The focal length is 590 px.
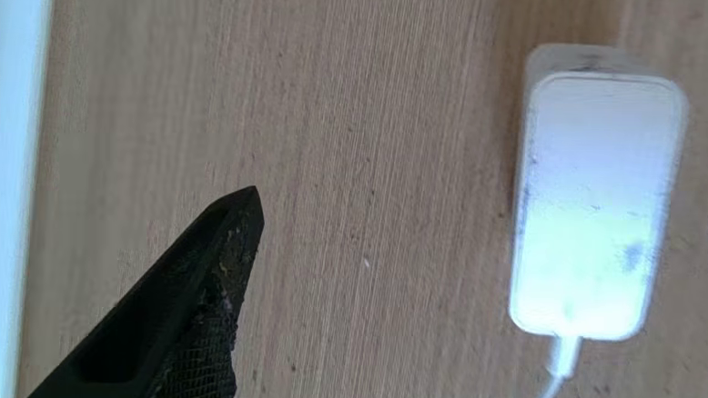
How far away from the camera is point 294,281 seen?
0.724 feet

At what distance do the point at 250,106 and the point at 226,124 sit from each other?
1.2 centimetres

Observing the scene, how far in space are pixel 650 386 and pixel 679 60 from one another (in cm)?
10.9

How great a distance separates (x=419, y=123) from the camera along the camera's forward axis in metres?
0.21

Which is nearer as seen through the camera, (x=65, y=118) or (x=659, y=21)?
(x=659, y=21)

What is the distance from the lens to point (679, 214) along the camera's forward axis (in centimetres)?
18.1

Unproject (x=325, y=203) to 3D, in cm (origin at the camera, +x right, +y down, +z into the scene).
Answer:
(-1.0, 0.2, 21.9)

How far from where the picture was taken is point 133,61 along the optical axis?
242 millimetres

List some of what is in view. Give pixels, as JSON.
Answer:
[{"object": "adapter", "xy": [595, 203]}]

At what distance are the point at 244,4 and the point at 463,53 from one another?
84mm

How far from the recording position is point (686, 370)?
176 mm

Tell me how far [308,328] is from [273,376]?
0.02 metres

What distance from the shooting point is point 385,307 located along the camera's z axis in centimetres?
21.0

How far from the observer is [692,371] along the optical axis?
17.5cm

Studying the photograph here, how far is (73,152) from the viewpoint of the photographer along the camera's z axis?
248 mm

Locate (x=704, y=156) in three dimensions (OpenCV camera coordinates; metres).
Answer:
(0.115, -0.014, 0.181)
